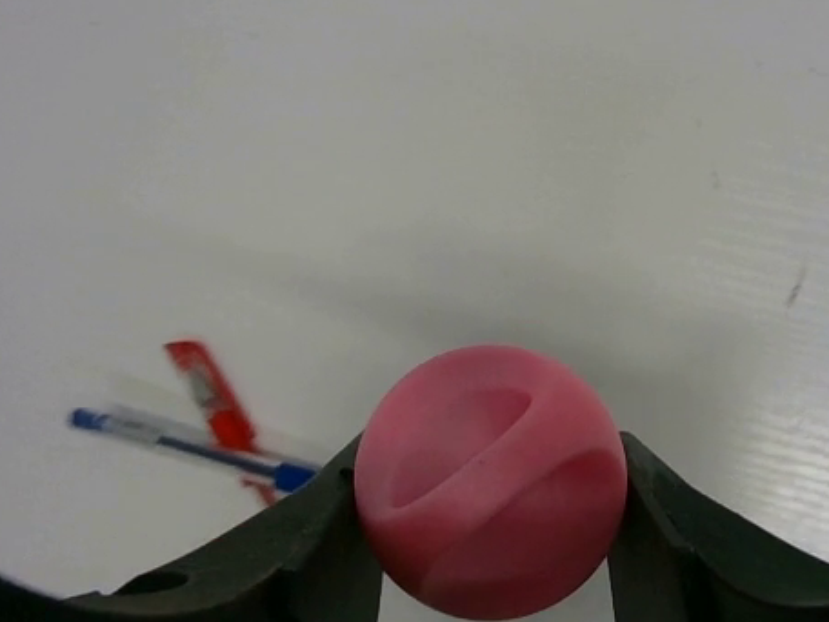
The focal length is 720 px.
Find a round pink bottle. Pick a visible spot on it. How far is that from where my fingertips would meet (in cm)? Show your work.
Where the fingertips would meet: pixel (496, 447), depth ≈ 14.9 cm
Round pink bottle: pixel (491, 481), depth ≈ 10.4 cm
Forward = object depth - fingertip depth = 10.4 - 14.9 = -4.5 cm
Right of the fingertips ≈ 0.0 cm
Down from the fingertips ≈ -0.2 cm
Total distance = sqrt(forward^2 + right^2 + down^2) = sqrt((-4.5)^2 + 0.0^2 + (-0.2)^2) = 4.5 cm
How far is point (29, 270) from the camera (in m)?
0.31
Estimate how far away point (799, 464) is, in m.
0.23
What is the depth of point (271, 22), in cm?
28.9
